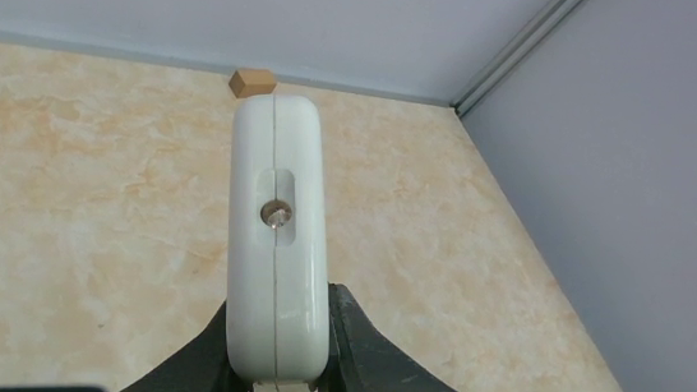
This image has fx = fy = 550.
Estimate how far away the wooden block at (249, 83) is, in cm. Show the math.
True size ≈ 5.6 cm
Opposite edges: (229, 83), (276, 83)
Size in pixels = 276 − 229 = 47 px
Distance = focal length × true size ÷ size in pixels = 550 × 5.6 ÷ 47 = 65.5 cm
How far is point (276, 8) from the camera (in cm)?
65.9
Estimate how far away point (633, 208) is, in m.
0.766
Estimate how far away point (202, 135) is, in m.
0.596
